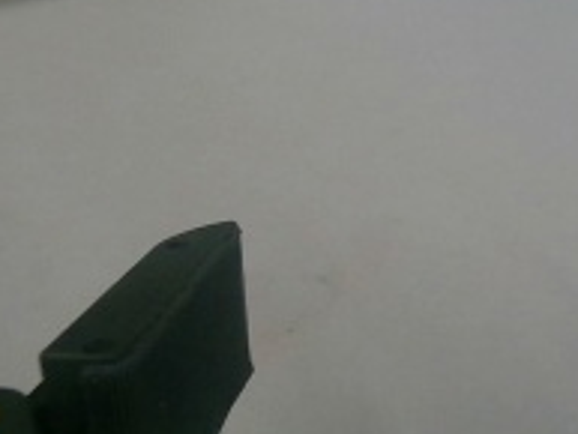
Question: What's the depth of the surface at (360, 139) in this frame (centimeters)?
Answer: 22

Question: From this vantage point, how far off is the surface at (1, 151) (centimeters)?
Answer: 24

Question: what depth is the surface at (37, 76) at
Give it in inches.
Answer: 10

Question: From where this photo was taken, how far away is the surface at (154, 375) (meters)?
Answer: 0.07

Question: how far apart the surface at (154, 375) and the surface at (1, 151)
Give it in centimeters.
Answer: 19

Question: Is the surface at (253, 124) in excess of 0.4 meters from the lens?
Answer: Nope.

